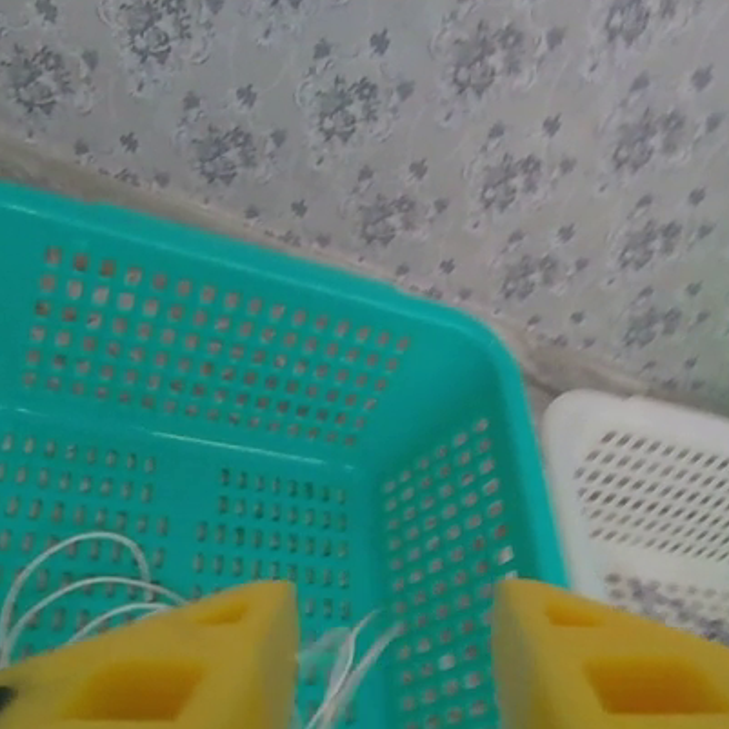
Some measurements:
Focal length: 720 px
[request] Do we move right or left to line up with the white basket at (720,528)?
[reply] Right.
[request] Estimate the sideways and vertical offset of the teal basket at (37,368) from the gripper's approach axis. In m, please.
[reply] 0.159 metres left, then 0.072 metres down.
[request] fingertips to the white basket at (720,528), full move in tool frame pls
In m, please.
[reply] 0.202 metres right, then 0.213 metres down, then 0.279 metres forward.
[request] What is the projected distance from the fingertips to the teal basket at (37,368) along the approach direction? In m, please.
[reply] 0.213 metres.
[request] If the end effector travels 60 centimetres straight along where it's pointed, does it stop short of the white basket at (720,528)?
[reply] No.
